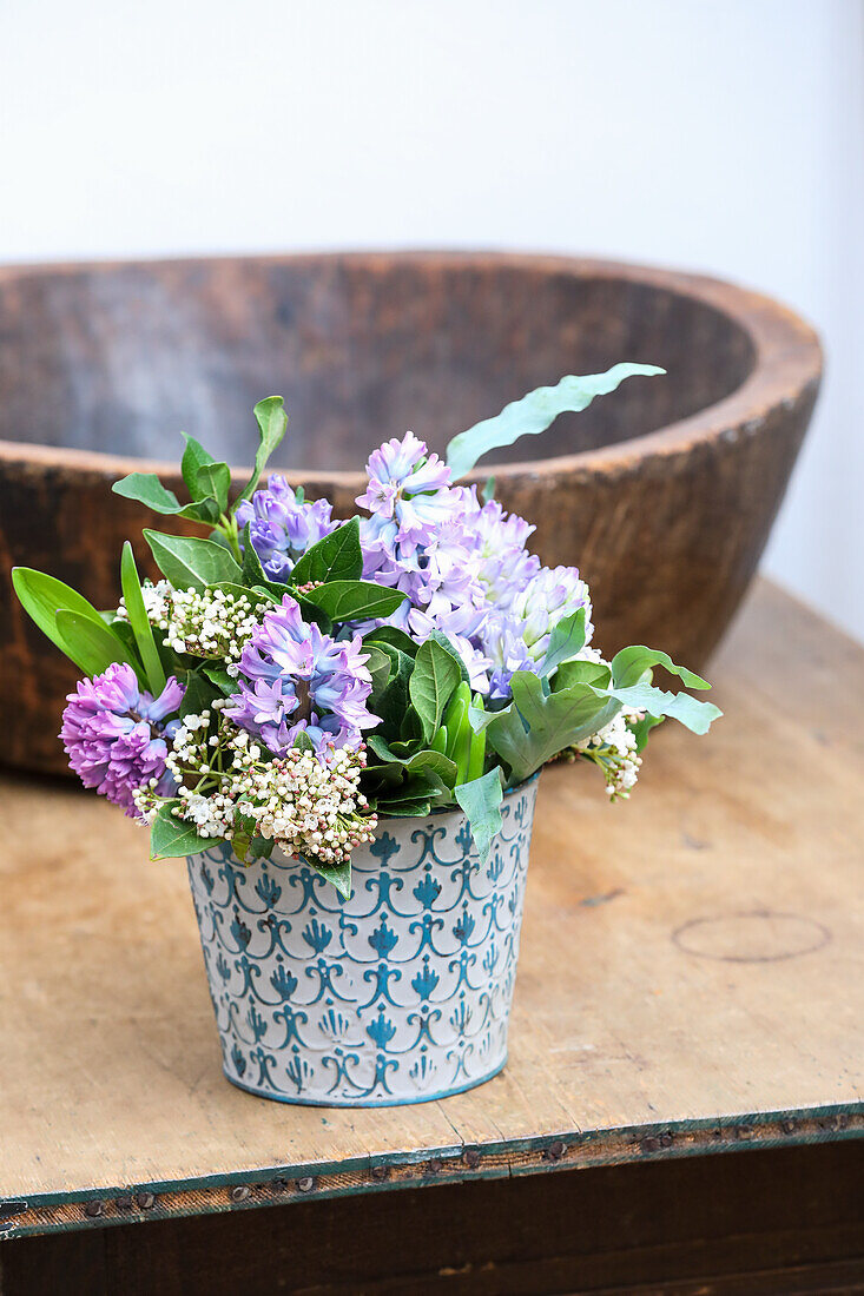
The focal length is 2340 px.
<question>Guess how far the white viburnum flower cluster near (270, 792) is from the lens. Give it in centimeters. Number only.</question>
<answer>82.5</answer>
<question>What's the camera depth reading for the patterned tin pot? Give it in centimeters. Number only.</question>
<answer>89.8</answer>
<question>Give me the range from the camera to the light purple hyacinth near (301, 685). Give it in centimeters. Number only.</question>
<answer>84.5</answer>
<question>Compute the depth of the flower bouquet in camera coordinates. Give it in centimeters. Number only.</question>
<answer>83.5</answer>
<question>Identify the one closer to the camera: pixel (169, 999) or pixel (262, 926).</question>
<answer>pixel (262, 926)</answer>
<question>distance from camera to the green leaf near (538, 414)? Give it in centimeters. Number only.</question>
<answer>91.4</answer>
